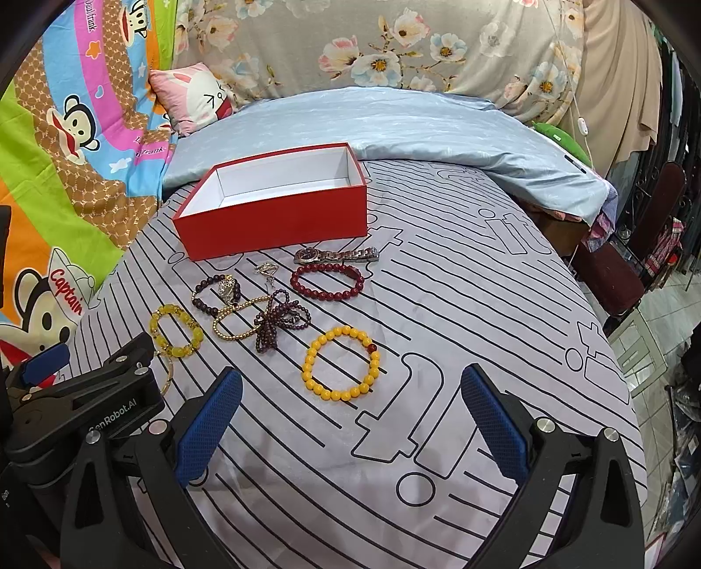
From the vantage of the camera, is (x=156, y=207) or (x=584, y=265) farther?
(x=584, y=265)

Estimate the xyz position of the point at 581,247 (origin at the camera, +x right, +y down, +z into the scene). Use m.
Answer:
(0.739, -0.150, 0.632)

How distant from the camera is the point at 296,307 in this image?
0.809 feet

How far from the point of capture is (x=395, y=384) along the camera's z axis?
0.643 ft

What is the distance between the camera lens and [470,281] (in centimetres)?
26.3

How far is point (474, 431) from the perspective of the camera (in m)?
0.16

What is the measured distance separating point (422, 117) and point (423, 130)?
0.19 meters

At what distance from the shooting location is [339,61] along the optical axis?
2.807 ft

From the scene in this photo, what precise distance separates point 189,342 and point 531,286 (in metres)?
0.36

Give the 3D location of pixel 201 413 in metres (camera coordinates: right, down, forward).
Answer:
(-0.050, 0.040, 0.074)

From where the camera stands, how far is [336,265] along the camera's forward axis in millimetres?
279

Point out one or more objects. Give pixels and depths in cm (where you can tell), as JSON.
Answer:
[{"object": "orange bead bracelet", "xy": [341, 362]}, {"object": "watch", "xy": [338, 255], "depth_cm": 29.3}, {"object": "chair", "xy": [612, 281]}, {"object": "pink pillow", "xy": [193, 96], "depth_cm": 69.3}, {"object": "red bead bracelet", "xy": [327, 281]}]

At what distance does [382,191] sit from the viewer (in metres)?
0.40

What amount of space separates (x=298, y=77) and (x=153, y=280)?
1137mm

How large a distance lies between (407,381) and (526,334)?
12.5 cm

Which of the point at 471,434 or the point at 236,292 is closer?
the point at 471,434

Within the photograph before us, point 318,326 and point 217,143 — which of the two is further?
point 217,143

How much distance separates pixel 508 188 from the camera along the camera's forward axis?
496 mm
